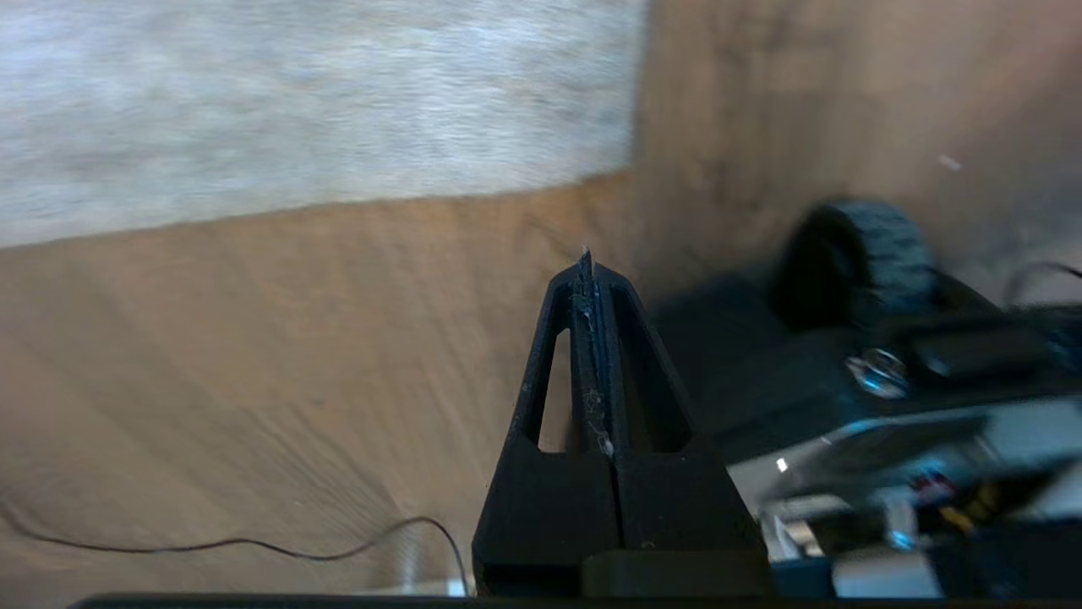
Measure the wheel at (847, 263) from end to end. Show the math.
True size ≈ 14.2 cm
Edge pixels: (780, 268), (932, 257)
Apparent size = √((932 - 780)² + (268 - 257)²) = 152 px
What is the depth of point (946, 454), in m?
0.372
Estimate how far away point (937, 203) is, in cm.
56.0
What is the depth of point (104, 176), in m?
0.417
